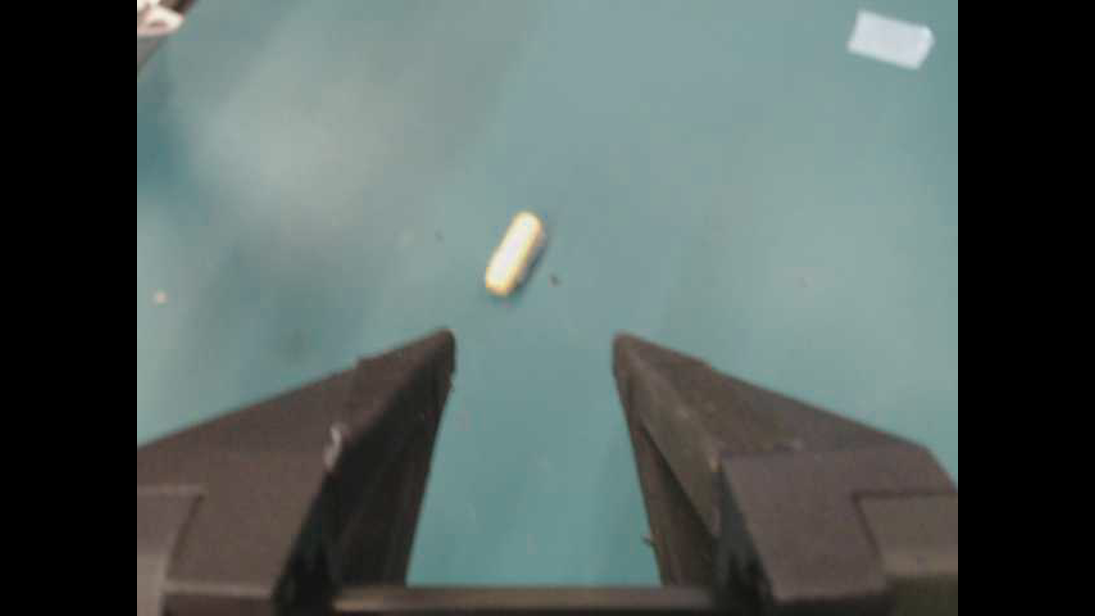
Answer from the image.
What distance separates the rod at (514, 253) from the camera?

Measured from the camera, the rod at (514, 253) is 23.7 cm away.

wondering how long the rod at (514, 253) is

Judging from the image, the rod at (514, 253) is about 2.7 cm long.

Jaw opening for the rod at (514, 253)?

The rod at (514, 253) is approximately 1.3 cm in width.

